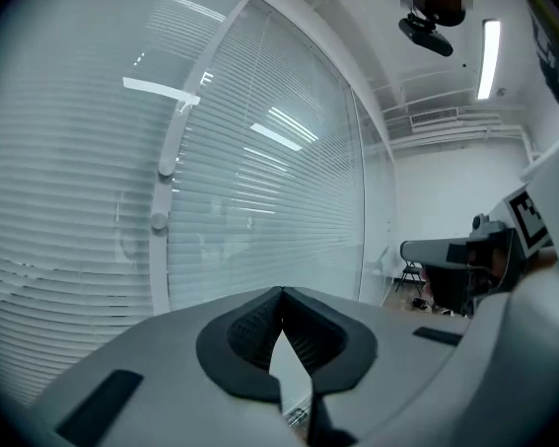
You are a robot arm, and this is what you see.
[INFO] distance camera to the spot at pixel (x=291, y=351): 519mm
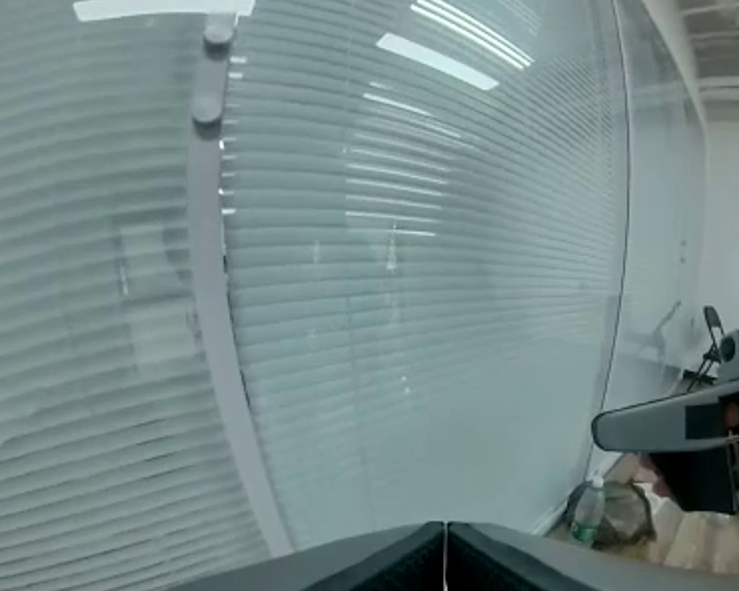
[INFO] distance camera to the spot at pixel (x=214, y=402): 338mm
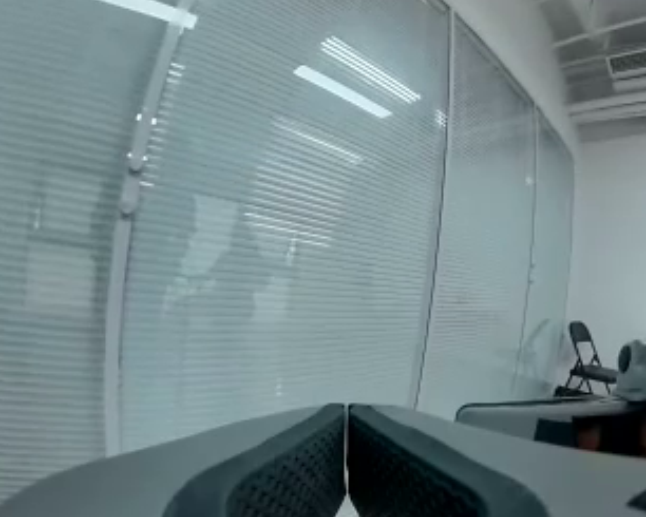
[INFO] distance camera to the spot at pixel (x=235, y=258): 817mm
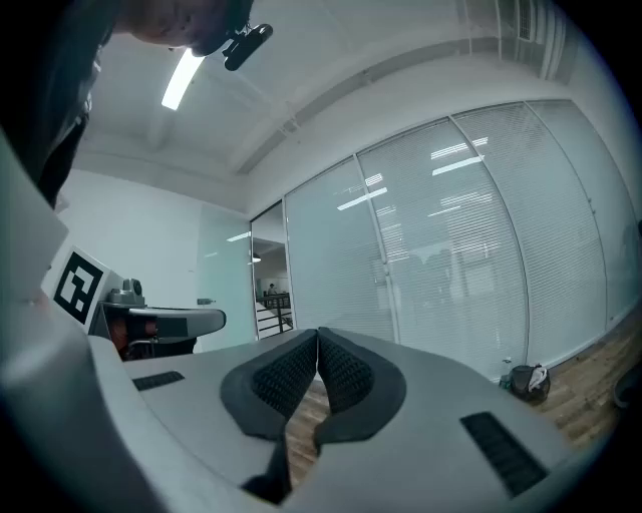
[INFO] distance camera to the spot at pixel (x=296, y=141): 2178mm
